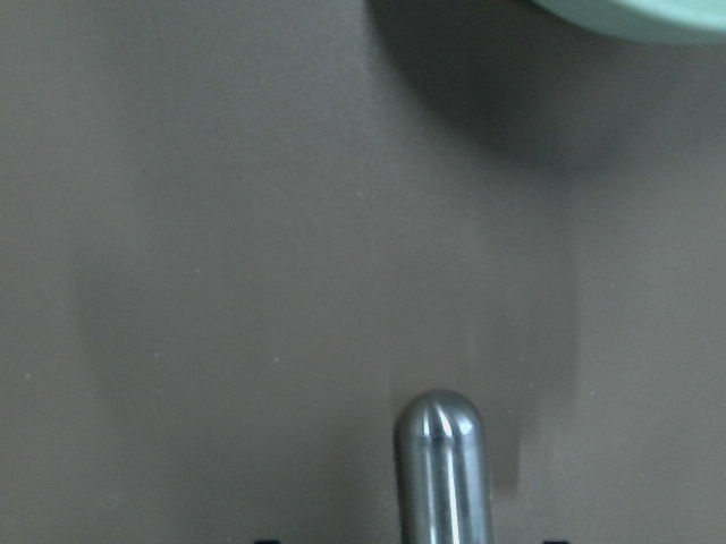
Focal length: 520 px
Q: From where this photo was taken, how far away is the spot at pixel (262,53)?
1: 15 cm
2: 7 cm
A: 1
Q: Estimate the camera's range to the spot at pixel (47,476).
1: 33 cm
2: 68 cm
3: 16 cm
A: 3
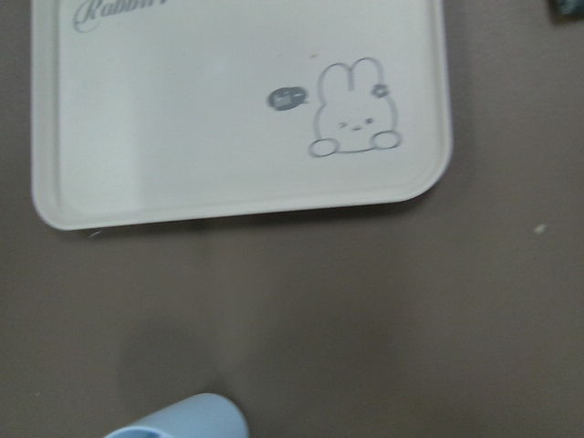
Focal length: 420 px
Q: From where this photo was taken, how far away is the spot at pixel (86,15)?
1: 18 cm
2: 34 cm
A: 2
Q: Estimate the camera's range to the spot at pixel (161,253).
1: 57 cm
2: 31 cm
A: 2
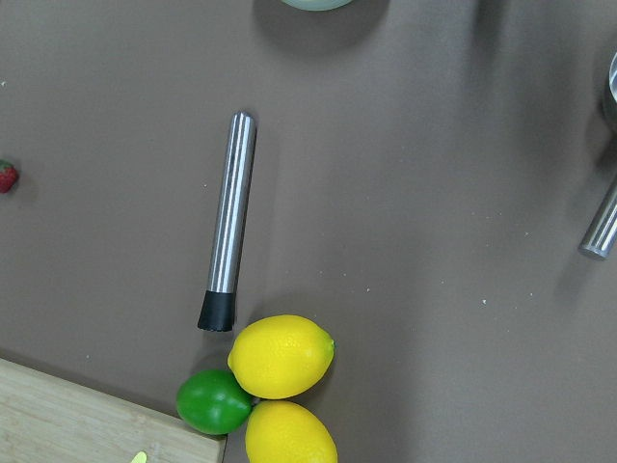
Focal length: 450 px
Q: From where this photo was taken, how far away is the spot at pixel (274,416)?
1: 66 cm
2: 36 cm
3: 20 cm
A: 2
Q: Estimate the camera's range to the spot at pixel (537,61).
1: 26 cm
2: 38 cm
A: 2
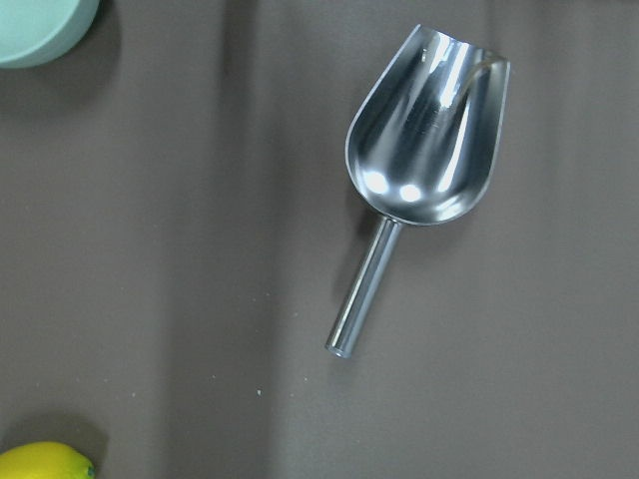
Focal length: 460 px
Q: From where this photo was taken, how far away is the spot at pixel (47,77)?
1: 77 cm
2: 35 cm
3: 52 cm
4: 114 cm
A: 2
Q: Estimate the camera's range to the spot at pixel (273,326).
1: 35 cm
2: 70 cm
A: 1
